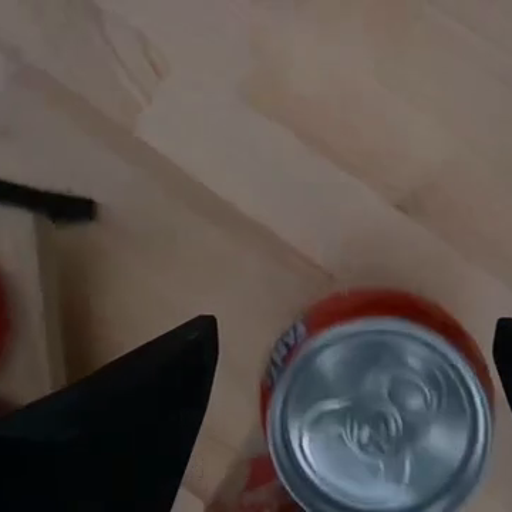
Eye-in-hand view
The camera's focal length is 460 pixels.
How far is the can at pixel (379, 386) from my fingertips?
14 mm
